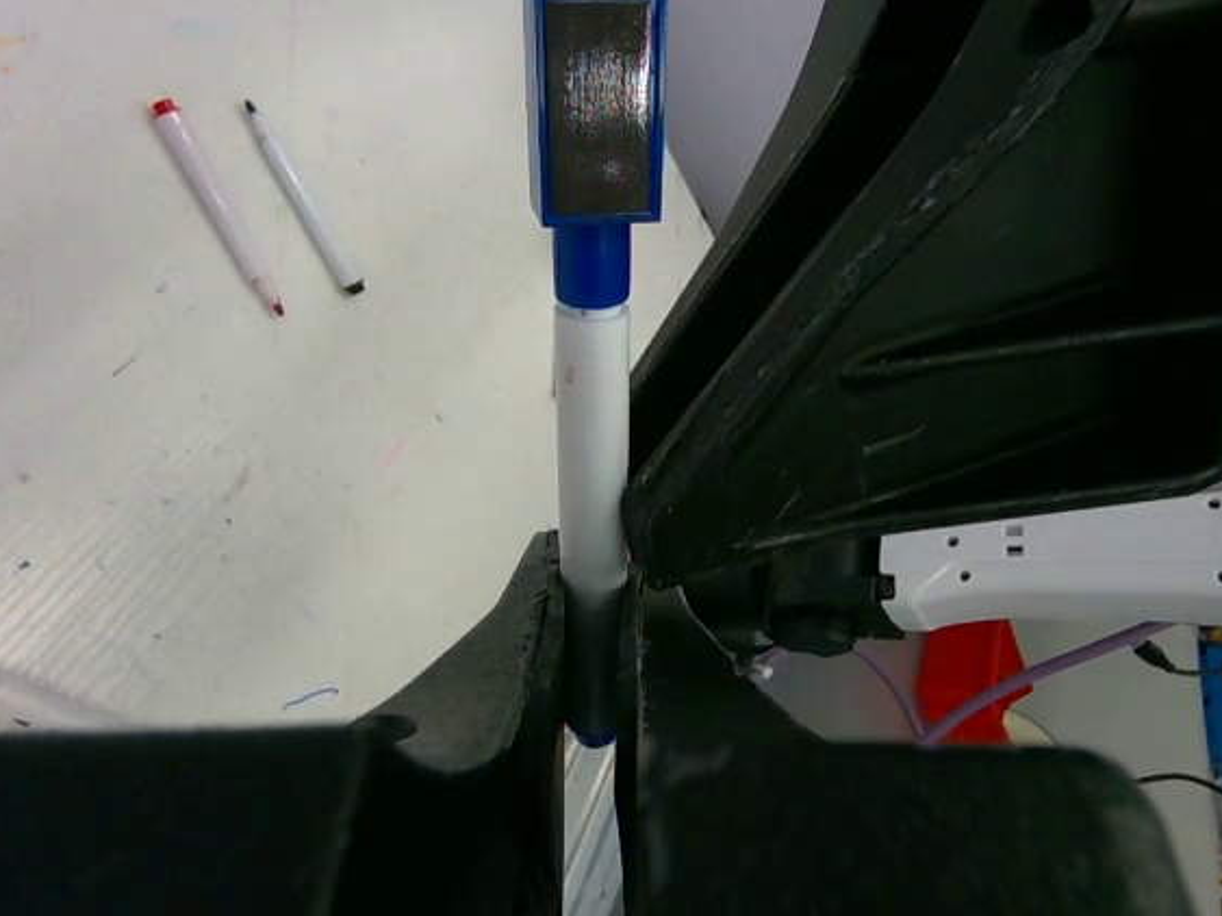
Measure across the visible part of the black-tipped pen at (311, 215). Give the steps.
Real size ~ 8.8 cm
Edges: (246, 101), (357, 294)
Size in the image = sqrt((357 - 246)**2 + (294 - 101)**2) = 223 px
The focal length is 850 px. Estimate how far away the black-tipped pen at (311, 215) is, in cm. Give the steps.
Depth = focal length * real size / size in the image = 850 * 8.8 / 223 = 33.5 cm
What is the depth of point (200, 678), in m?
0.299
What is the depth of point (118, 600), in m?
0.281
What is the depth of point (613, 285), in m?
0.098
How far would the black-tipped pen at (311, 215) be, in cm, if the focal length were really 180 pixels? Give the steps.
Depth = focal length * real size / size in the image = 180 * 8.8 / 223 = 7.1 cm
